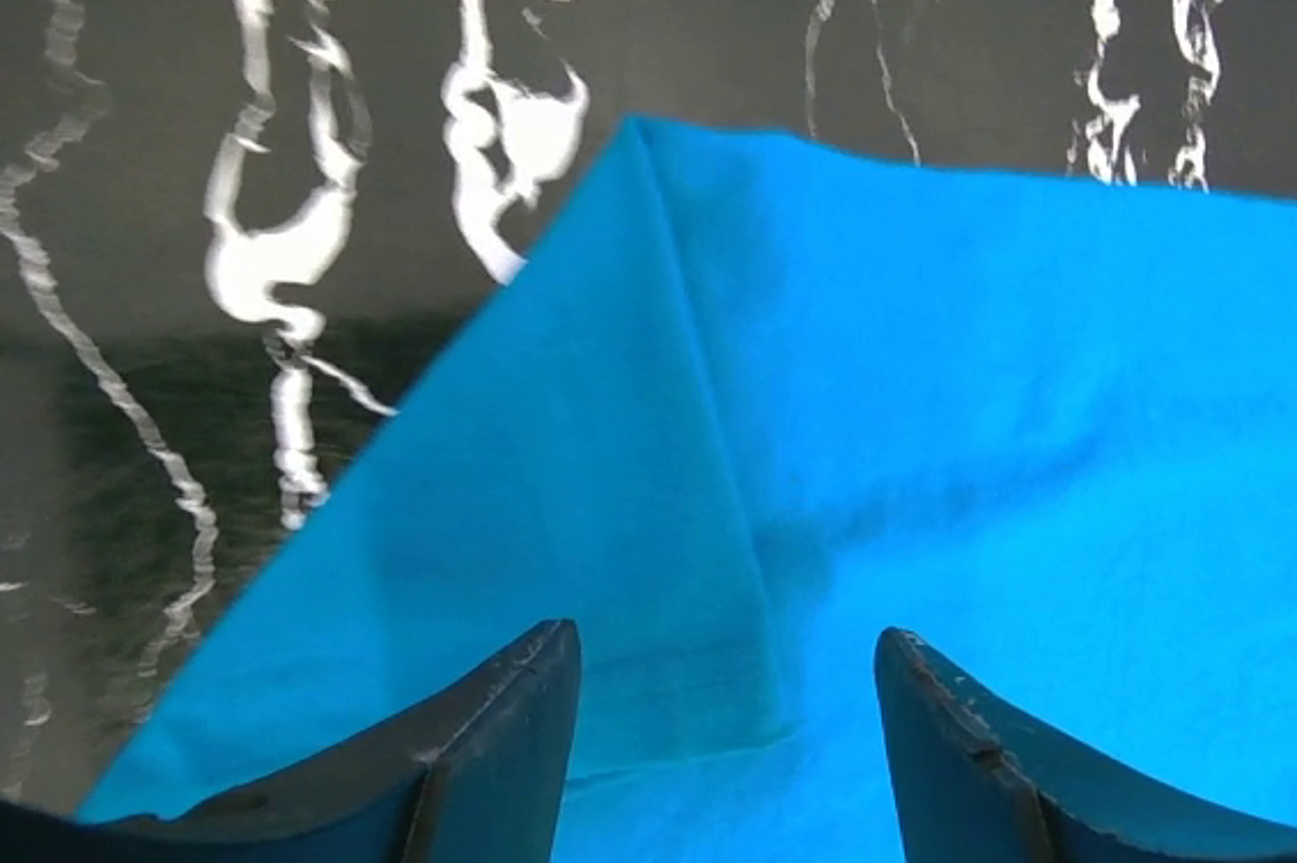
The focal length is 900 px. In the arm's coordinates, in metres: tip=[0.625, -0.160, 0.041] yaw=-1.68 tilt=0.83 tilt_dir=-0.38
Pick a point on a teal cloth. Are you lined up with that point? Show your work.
Teal cloth: at (1130, 441)
Spot straight below the gripper: (696, 624)
Gap right in the picture: about 0.094 m
Gap up in the picture: about 0.036 m
Picture right, in the arm's axes = (cos(yaw), sin(yaw)) = (cos(-1.68), sin(-1.68)) = (-0.109, -0.994)
Picture up, in the arm's axes = (-sin(yaw), cos(yaw)) = (0.994, -0.109)
Move = gap right * picture right + gap up * picture up = 0.094 * (-0.109, -0.994) + 0.036 * (0.994, -0.109) = (0.026, -0.097) m
Target = tip + move = (0.625, -0.160) + (0.026, -0.097) = (0.651, -0.257) m
Distance to move = sqrt(0.026^2 + (-0.097)^2) = 0.100 m
Lined up (within 0.02 m)? 0.100 >= 0.02, so no
